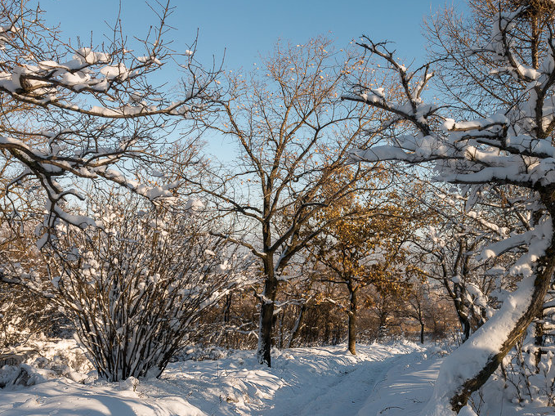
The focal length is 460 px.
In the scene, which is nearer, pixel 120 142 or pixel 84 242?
pixel 120 142

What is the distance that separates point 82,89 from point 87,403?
12.5 ft

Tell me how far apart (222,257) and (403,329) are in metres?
53.0

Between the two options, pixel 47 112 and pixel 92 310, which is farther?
pixel 92 310

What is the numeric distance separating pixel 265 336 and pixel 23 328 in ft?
18.2

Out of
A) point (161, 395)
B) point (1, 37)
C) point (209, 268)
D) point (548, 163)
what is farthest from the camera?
point (209, 268)

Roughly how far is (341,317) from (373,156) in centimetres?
3393

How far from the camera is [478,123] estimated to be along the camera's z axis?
4.33m

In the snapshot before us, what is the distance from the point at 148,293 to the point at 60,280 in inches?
52.7

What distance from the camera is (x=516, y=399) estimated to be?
16.5ft

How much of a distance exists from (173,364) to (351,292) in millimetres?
8987

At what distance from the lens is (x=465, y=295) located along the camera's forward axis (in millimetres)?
5619

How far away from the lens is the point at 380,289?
18468 mm

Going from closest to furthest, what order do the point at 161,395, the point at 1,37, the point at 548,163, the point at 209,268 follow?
the point at 548,163
the point at 1,37
the point at 161,395
the point at 209,268

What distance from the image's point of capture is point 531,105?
4.81 meters

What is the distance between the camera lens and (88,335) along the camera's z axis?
778 cm

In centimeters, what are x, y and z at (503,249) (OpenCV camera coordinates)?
(249, 46, 476)

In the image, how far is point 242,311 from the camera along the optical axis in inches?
1367

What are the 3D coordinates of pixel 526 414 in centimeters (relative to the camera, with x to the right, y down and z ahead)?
(260, 216, 439)

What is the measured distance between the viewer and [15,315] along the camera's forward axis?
9.91m

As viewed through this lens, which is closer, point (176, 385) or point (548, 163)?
point (548, 163)

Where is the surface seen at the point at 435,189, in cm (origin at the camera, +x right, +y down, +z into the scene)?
(255, -30, 715)

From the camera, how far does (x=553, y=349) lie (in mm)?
5082
